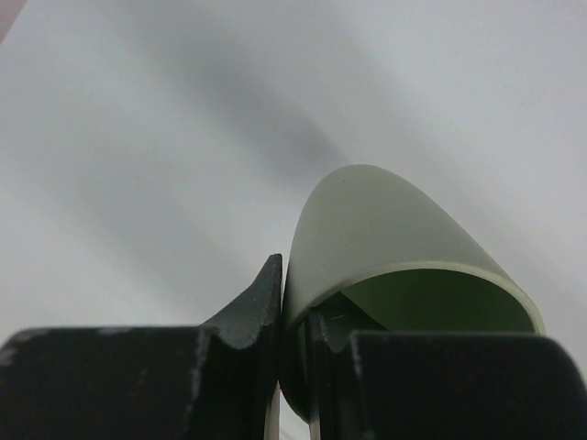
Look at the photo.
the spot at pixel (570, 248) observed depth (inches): 10.5
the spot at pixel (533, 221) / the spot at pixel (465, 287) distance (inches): 6.8
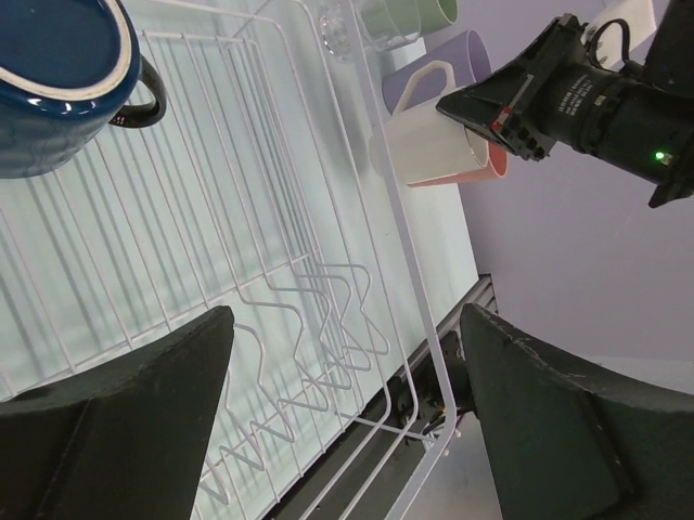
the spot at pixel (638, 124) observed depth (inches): 10.9
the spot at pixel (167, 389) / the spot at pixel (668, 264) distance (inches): 30.6
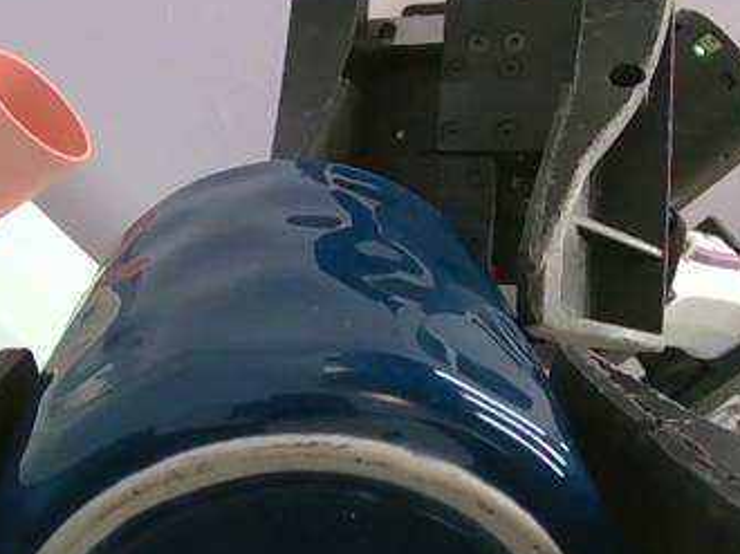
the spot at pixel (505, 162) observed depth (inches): 9.4
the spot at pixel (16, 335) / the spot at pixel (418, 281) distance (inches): 20.7
